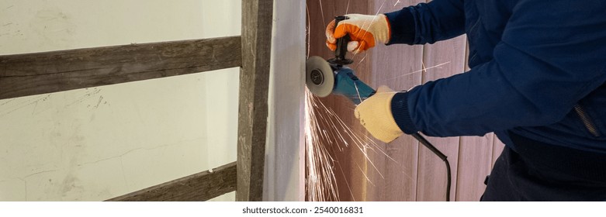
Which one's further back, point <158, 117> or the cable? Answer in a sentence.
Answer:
As for point <158, 117> and the cable, the farther away is point <158, 117>.
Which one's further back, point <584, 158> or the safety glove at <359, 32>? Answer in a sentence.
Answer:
As for point <584, 158> and the safety glove at <359, 32>, the farther away is the safety glove at <359, 32>.
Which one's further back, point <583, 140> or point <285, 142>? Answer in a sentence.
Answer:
As for point <583, 140> and point <285, 142>, the farther away is point <285, 142>.
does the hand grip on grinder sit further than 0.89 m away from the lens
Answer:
yes
